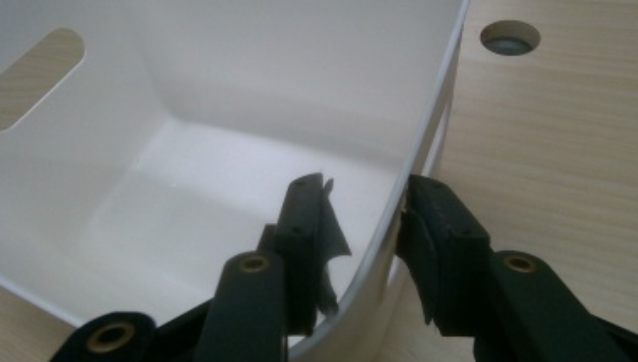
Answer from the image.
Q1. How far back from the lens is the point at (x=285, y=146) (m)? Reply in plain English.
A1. Seen from the camera, the point at (x=285, y=146) lies at a depth of 0.291 m.

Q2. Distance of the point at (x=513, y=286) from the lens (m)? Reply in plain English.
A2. From where the picture was taken, the point at (x=513, y=286) is about 0.063 m away.

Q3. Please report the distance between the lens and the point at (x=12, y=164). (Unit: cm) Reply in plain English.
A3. The point at (x=12, y=164) is at a depth of 25.1 cm.

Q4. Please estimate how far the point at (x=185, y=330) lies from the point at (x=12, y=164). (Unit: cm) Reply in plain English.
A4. Measured point to point, the point at (x=185, y=330) and the point at (x=12, y=164) are 26.2 cm apart.

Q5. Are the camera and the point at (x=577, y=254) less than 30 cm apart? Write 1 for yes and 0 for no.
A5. 1

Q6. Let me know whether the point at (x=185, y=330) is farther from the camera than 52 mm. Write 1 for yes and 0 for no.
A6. 1

